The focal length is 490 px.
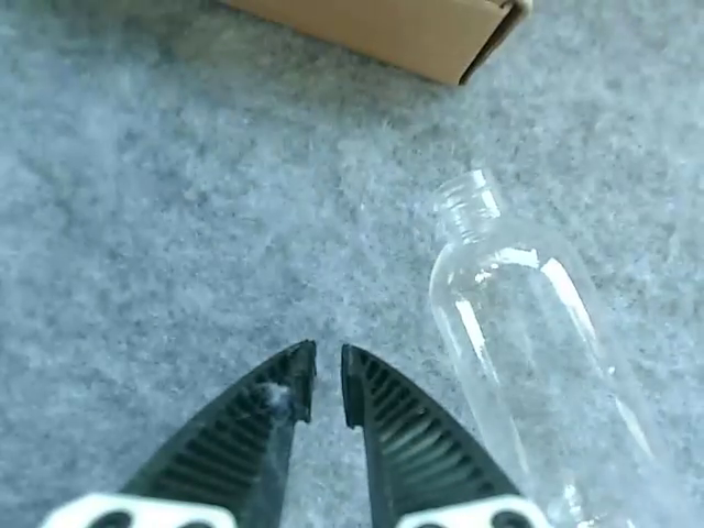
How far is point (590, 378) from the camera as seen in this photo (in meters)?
0.16

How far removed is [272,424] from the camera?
9.8 centimetres

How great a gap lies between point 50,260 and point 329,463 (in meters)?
0.09

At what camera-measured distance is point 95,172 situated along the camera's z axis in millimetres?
139

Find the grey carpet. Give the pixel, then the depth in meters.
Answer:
[166,198], 0.141 meters

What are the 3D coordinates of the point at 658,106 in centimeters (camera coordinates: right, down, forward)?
(10.8, -5.8, 18.3)

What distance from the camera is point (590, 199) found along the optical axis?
0.17 m

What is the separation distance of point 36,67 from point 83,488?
0.381 feet

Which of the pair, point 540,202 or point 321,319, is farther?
point 540,202

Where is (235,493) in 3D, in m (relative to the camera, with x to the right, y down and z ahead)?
(-0.021, 0.037, 0.081)

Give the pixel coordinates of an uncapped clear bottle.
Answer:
[527,331]

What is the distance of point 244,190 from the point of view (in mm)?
146

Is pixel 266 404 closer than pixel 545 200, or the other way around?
pixel 266 404

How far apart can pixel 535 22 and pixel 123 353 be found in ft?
0.57

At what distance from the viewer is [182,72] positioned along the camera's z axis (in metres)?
0.15

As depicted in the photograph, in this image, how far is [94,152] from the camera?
0.14m

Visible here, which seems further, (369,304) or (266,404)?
(369,304)

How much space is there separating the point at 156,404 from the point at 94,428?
0.02 m

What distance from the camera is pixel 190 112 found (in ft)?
0.48
